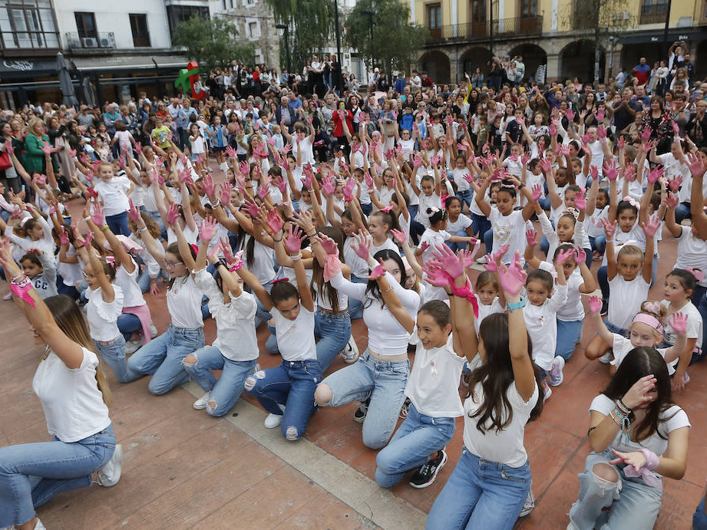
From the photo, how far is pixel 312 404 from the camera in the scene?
400 cm

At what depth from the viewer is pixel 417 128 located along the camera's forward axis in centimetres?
1285

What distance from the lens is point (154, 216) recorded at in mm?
8797

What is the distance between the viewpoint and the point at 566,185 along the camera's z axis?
286 inches

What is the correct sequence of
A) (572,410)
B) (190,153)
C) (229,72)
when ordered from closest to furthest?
(572,410)
(190,153)
(229,72)

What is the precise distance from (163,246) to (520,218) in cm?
437

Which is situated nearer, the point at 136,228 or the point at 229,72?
the point at 136,228

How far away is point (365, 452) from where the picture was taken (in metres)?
3.66

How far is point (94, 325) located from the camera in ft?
15.9

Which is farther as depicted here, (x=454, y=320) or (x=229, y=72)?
(x=229, y=72)

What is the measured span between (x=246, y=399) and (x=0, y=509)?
1825mm

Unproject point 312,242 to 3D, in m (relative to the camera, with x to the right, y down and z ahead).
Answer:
(-0.31, -0.17, 4.11)

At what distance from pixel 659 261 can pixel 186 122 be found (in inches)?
547

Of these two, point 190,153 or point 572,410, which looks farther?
point 190,153

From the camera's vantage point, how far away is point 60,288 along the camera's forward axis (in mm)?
6665

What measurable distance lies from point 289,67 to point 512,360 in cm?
3261

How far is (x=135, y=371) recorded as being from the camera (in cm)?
496

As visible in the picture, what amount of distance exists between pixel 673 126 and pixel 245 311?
28.5ft

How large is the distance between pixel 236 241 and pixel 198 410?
2.60 m

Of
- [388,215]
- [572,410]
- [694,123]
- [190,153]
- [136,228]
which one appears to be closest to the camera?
[572,410]

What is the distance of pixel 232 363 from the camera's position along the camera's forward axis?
438cm

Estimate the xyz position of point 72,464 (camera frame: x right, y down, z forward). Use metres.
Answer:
(-1.65, 1.18, 3.18)

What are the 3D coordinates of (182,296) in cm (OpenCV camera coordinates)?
(-153, 28, 480)
